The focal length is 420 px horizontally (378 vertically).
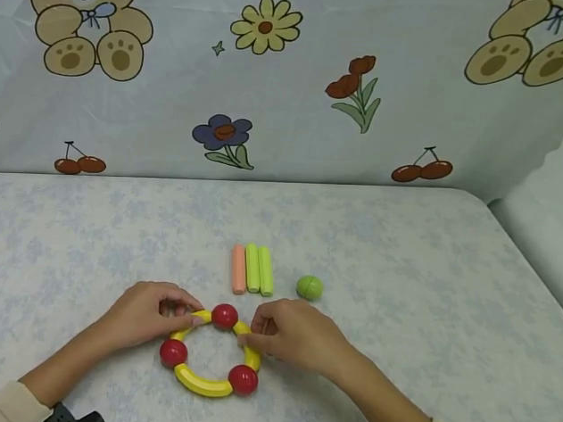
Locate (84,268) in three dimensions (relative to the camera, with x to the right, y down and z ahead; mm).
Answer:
(-290, 99, 589)

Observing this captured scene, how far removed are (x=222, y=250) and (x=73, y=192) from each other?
295 millimetres

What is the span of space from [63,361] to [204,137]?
43.3cm

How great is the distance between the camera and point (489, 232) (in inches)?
31.32

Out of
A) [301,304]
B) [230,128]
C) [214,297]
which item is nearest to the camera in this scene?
[301,304]

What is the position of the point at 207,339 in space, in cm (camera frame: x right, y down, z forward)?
(-9.6, 18.5, 55.8)

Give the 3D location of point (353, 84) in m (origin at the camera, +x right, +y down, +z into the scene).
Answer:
(0.105, -0.213, 0.670)

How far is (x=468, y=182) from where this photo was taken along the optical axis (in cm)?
85.4

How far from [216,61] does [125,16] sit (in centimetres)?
14.5

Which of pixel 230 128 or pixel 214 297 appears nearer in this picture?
pixel 214 297

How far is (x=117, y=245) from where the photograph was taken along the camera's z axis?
2.075 feet

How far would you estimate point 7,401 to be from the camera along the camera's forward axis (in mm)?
385

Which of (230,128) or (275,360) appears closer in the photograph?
(275,360)

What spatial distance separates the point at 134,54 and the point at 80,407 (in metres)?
0.52

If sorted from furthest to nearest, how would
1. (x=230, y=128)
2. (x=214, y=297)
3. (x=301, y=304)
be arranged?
(x=230, y=128), (x=214, y=297), (x=301, y=304)

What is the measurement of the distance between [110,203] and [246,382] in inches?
15.09

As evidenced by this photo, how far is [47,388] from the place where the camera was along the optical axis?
414 millimetres

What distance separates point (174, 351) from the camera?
505mm

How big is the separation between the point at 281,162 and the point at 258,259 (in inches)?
8.71

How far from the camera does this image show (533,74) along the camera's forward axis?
0.70 m

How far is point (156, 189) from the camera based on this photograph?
0.73 metres

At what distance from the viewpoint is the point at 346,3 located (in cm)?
54.6

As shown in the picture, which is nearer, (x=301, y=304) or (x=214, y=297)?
(x=301, y=304)
